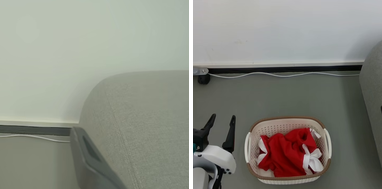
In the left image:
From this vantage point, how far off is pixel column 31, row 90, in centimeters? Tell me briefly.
I'd estimate 70.4cm.
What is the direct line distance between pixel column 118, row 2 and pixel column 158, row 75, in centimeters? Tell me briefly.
Straight line: 22.3cm.
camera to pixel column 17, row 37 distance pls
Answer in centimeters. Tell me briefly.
It's about 59.7cm away.
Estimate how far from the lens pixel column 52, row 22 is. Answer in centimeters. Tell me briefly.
59.6cm from the camera.
